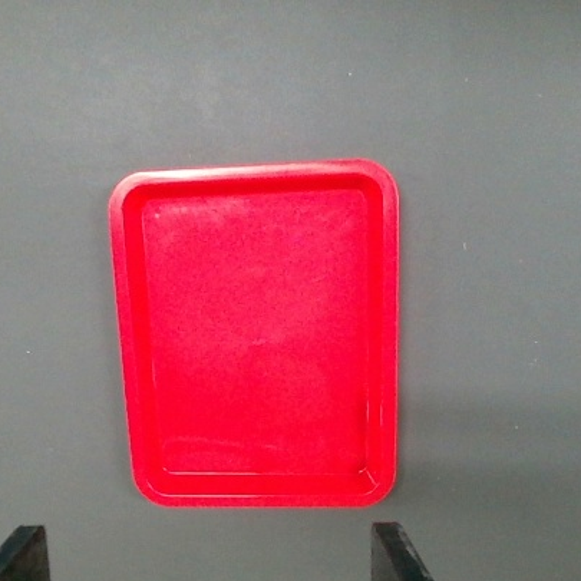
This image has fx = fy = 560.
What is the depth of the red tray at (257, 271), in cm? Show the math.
Actual size ~ 33.3 cm
Opposite edges: (253, 165), (253, 505)
Size in pixels = 505 - 165 = 340 px
Distance from the camera = focal length * actual size / size in pixels = 560 * 33.3 / 340 = 54.8 cm
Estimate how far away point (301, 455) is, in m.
0.580
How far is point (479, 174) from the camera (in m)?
0.510
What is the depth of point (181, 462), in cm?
59.7
